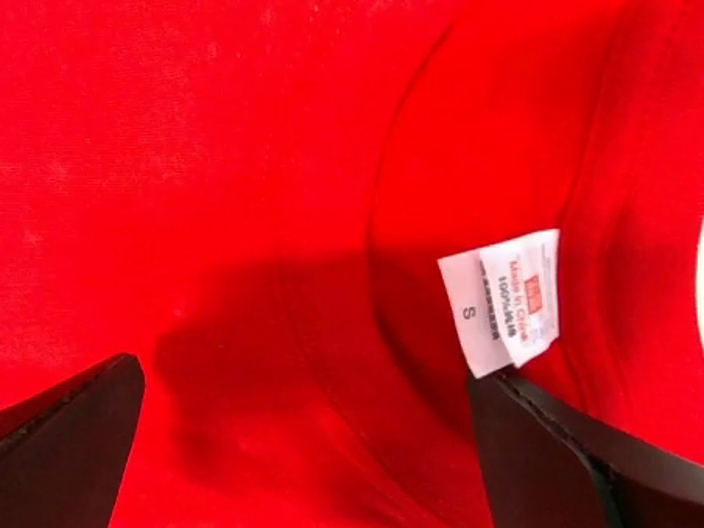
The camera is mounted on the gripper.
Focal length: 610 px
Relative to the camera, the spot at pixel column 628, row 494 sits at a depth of 73mm.
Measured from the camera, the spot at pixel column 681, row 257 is 138mm away.
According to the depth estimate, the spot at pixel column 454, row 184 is 139mm from the camera.
